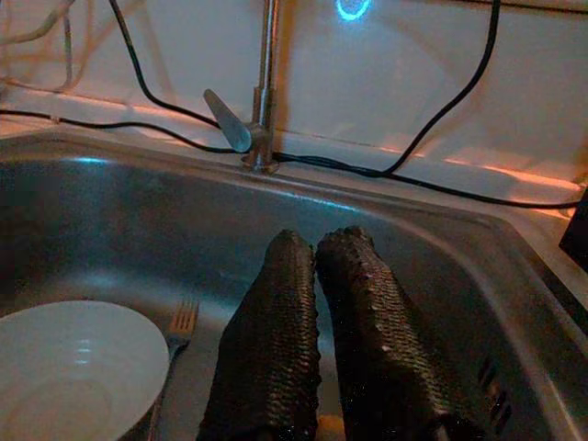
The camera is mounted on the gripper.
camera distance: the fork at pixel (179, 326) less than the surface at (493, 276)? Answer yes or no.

no

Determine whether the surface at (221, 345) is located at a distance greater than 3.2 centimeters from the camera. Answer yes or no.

yes

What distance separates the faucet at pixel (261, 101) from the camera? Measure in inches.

15.5 inches

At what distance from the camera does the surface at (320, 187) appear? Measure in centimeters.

38.7 centimeters

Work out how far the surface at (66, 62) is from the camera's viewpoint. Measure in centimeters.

49.0 centimeters

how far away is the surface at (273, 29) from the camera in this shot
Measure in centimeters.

36.2 centimeters

